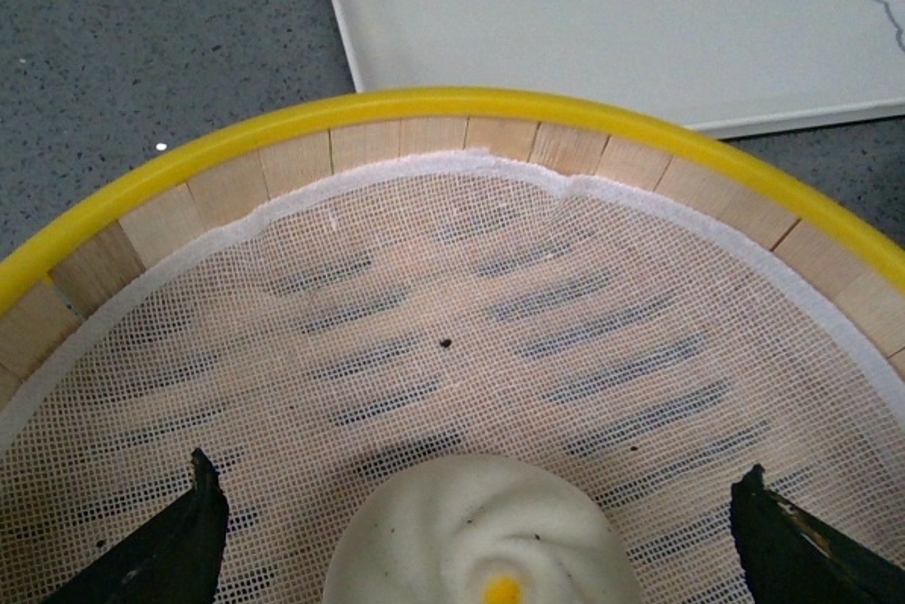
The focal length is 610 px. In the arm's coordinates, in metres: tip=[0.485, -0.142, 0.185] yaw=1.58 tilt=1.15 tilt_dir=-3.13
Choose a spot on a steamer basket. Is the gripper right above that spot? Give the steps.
Steamer basket: at (11, 545)
Going straight down, the gripper lands at: (472, 500)
Offset right in the image ≈ -0.087 m
Offset up in the image ≈ -0.002 m
Image right, in the arm's axes = (cos(yaw), sin(yaw)) = (cos(1.58), sin(1.58)) = (-0.009, 1.000)
Image up, in the arm's axes = (-sin(yaw), cos(yaw)) = (-1.000, -0.009)
Move = offset right × image right + offset up × image up = -0.087 × (-0.009, 1.000) + (-0.002) × (-1.000, -0.009) = (0.003, -0.087) m
Target = tip + move = (0.485, -0.142) + (0.003, -0.087) = (0.488, -0.229) m
Length of the move = √(0.003² + (-0.087)²) = 0.087 m
Lined up (within 0.02 m)? 0.087 ≥ 0.02, so no
